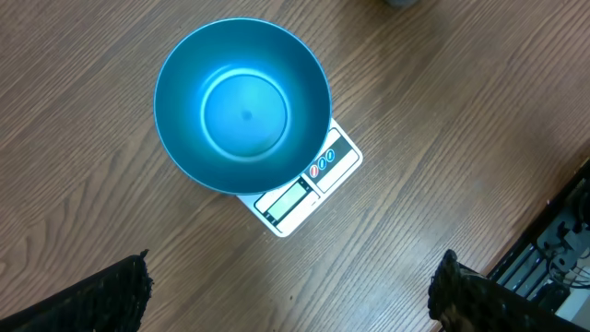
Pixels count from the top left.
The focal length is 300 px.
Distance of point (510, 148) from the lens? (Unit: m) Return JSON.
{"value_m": 0.437}

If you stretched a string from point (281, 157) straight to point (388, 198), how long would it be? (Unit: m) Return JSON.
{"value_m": 0.172}

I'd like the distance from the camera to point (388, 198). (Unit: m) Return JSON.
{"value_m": 0.414}

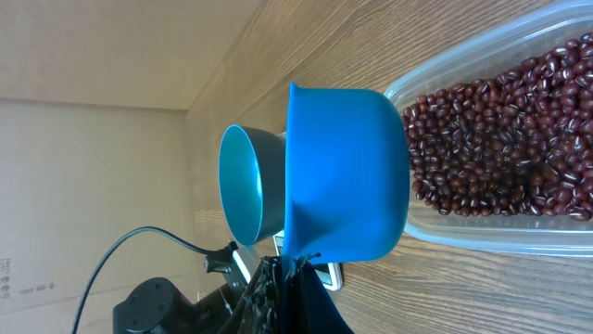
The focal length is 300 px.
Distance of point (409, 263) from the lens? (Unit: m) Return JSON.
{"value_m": 0.300}

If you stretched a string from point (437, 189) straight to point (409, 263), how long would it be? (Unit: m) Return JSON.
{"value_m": 0.112}

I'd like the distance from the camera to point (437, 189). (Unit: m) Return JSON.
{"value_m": 0.222}

